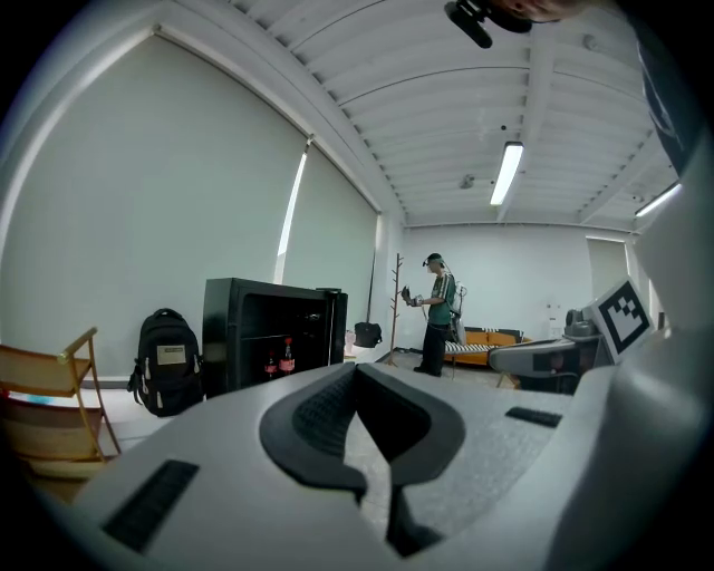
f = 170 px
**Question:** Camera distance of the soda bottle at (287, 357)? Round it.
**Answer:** about 63 cm

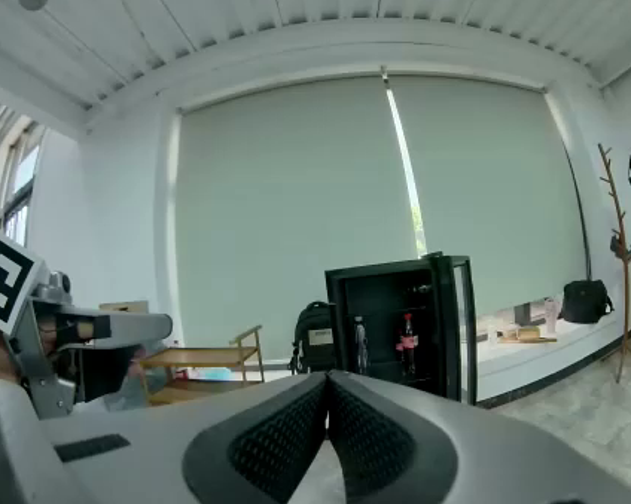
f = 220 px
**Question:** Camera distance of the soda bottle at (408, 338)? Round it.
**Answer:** about 77 cm

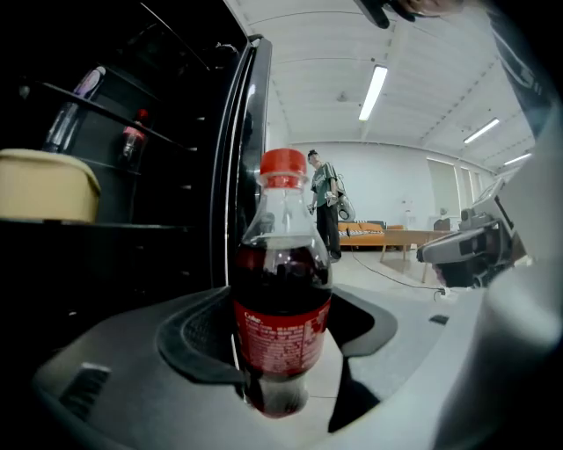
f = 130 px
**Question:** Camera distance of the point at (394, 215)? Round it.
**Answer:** about 258 cm

